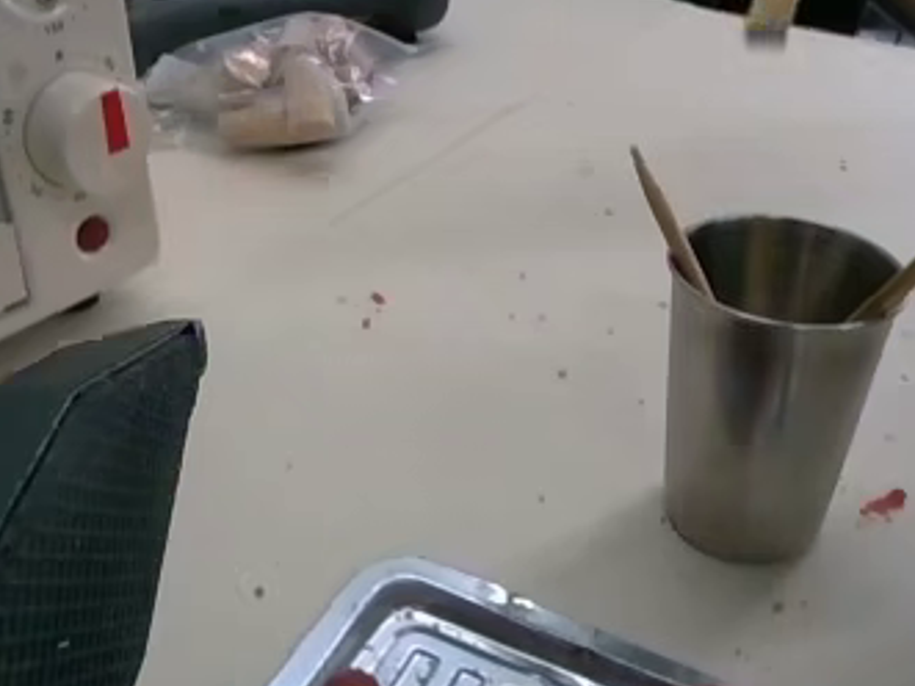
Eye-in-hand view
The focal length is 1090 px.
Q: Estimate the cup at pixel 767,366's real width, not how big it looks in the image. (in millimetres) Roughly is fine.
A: 51 millimeters
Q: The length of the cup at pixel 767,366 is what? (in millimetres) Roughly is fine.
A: 97 millimeters
